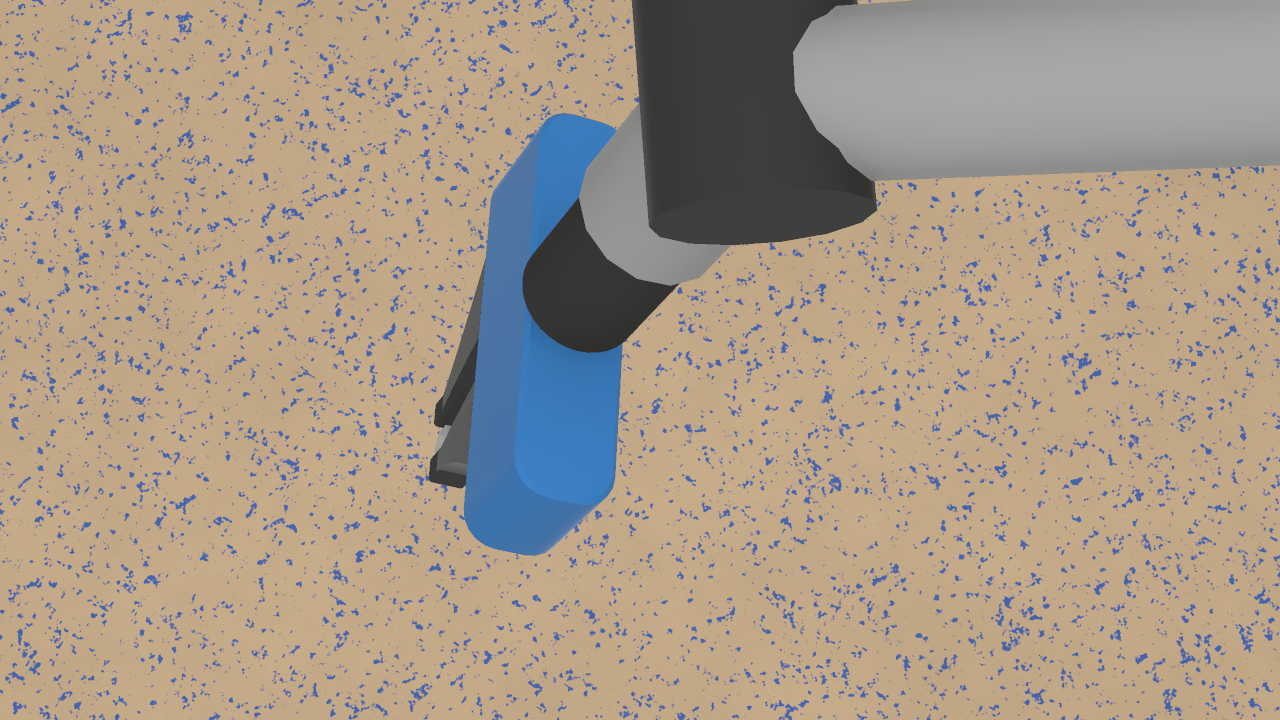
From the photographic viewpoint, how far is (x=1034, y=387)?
0.996 metres

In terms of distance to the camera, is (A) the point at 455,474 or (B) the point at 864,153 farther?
(A) the point at 455,474

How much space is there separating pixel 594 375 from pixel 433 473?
0.405ft

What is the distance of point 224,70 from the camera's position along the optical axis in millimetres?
1023

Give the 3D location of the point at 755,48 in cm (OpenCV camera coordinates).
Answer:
(3.1, -8.5, 62.4)

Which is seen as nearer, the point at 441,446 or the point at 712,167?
the point at 712,167

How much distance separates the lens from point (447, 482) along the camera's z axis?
856 mm

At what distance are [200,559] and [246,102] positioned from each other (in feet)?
0.667

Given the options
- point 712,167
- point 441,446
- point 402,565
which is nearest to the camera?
point 712,167

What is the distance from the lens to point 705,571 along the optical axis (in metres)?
0.983

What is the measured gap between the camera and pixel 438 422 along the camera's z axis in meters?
0.864

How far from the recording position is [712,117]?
0.624 meters

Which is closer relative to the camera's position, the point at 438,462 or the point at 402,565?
the point at 438,462

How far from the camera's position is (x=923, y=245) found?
3.305 feet

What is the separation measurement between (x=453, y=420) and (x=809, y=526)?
0.196m

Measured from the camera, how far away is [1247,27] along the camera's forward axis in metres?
0.577

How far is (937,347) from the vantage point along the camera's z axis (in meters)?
0.999

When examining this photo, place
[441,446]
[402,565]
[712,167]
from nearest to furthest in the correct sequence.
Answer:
[712,167] → [441,446] → [402,565]

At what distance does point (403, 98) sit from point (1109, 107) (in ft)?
1.599

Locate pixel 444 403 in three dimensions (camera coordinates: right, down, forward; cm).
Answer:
(-7.3, 1.6, 85.7)

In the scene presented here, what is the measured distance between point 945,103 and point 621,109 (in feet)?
1.388

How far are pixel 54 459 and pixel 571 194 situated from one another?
1.083ft

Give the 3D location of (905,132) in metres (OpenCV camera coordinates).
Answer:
(0.071, -0.061, 0.615)
